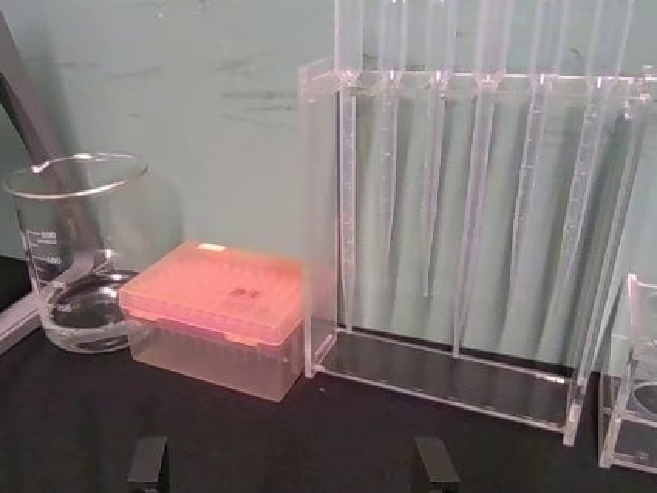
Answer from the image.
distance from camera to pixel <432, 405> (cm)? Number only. 35.9
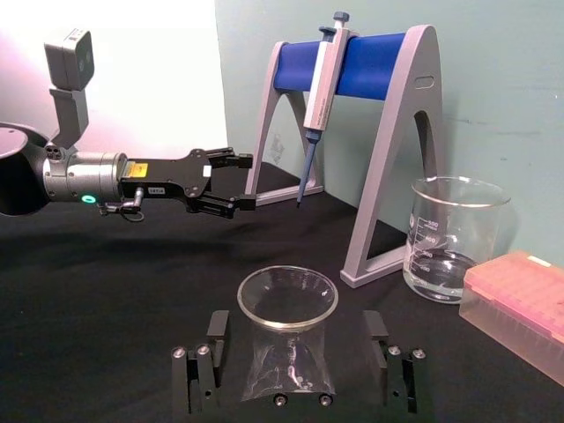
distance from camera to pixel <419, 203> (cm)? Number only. 35.6
